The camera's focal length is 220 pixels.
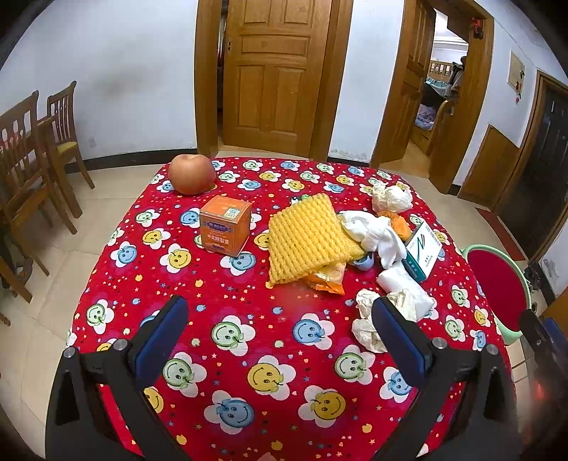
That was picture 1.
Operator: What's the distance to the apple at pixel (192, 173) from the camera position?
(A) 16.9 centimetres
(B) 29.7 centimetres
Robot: B
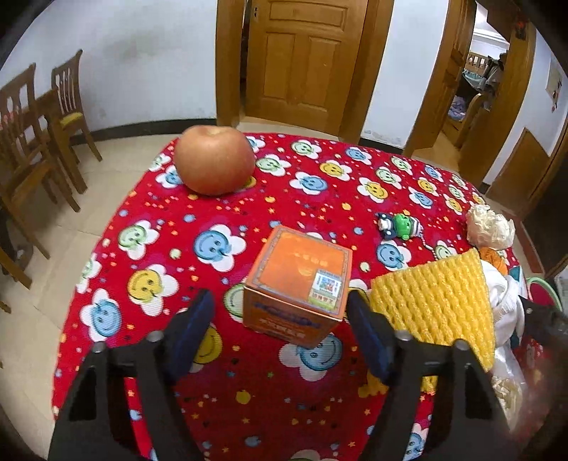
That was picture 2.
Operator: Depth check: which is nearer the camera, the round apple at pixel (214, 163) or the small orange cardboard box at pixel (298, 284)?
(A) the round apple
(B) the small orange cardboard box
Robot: B
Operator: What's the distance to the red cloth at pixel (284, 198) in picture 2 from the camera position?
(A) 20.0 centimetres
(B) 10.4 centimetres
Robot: A
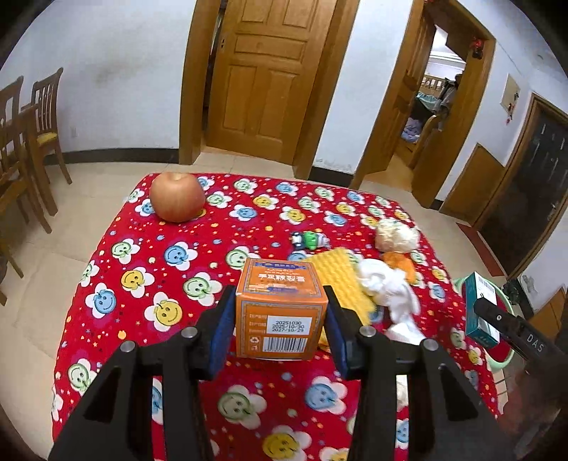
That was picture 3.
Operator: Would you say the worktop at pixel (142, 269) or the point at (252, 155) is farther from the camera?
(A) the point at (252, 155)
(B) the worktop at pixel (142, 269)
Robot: A
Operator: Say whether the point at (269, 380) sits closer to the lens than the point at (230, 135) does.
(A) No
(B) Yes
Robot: B
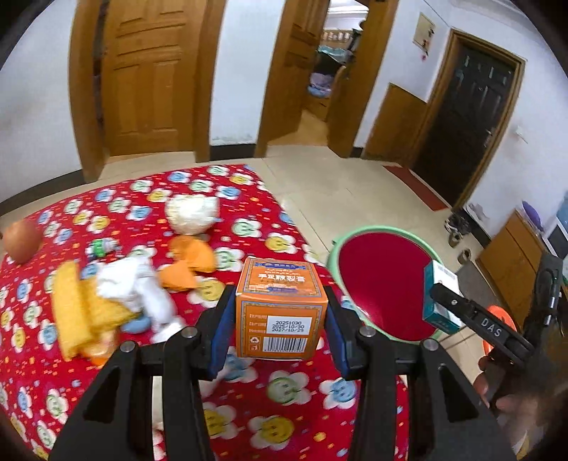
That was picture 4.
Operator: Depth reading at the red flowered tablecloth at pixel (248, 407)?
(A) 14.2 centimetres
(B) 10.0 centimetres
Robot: A
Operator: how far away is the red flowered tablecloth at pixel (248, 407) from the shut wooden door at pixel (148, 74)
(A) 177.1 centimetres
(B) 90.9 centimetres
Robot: A
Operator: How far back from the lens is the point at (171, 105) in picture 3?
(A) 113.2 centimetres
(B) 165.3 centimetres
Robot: A
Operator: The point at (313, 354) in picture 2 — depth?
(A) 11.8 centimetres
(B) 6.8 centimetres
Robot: A
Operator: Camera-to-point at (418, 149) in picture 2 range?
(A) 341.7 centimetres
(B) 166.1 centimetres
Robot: B
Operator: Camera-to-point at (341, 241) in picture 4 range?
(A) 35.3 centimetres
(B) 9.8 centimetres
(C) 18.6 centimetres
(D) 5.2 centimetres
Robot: A
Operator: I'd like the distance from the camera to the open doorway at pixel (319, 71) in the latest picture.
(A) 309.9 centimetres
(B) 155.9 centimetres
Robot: A
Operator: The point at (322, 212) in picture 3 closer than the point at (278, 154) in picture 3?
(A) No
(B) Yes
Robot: B
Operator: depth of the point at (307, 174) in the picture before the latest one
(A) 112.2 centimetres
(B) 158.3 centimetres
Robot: B
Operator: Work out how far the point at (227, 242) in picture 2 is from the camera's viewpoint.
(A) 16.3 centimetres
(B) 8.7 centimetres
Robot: A
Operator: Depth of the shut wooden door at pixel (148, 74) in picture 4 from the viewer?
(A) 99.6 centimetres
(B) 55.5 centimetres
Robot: A
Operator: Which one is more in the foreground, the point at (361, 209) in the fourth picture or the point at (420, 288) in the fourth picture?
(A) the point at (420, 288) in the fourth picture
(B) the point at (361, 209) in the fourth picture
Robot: A
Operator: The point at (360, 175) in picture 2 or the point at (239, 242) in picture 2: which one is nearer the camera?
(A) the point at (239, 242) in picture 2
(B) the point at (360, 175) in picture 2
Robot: A
